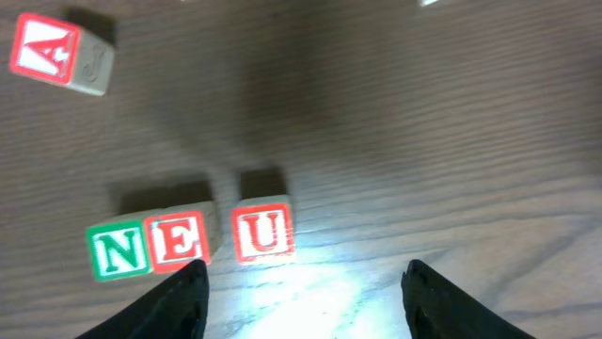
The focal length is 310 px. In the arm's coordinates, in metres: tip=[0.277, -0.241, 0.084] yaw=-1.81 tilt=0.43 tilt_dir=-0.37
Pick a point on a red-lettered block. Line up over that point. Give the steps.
Red-lettered block: at (261, 215)
Where the gripper would land: (294, 231)
Gap right in the image: about -0.016 m
Gap up in the image: about 0.008 m
Image right, in the arm's axes = (cos(yaw), sin(yaw)) = (cos(-1.81), sin(-1.81)) = (-0.237, -0.972)
Image up, in the arm's axes = (-sin(yaw), cos(yaw)) = (0.972, -0.237)
Move = gap right * image right + gap up * image up = -0.016 * (-0.237, -0.972) + 0.008 * (0.972, -0.237) = (0.012, 0.014) m
Target = tip + move = (0.277, -0.241) + (0.012, 0.014) = (0.289, -0.227) m
Length of the move = sqrt(0.012^2 + 0.014^2) = 0.018 m
Lined up to begin with (within 0.02 m)? 0.018 < 0.02, so yes
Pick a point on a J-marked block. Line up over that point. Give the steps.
J-marked block: at (61, 56)
Where the gripper would land: (294, 231)
Gap right in the image: about -0.114 m
Gap up in the image: about 0.085 m
Image right, in the arm's axes = (cos(yaw), sin(yaw)) = (cos(-1.81), sin(-1.81)) = (-0.237, -0.972)
Image up, in the arm's axes = (-sin(yaw), cos(yaw)) = (0.972, -0.237)
Move = gap right * image right + gap up * image up = -0.114 * (-0.237, -0.972) + 0.085 * (0.972, -0.237) = (0.110, 0.091) m
Target = tip + move = (0.277, -0.241) + (0.110, 0.091) = (0.387, -0.150) m
Length of the move = sqrt(0.110^2 + 0.091^2) = 0.143 m
Lined up to begin with (within 0.02 m)? 0.143 >= 0.02, so no
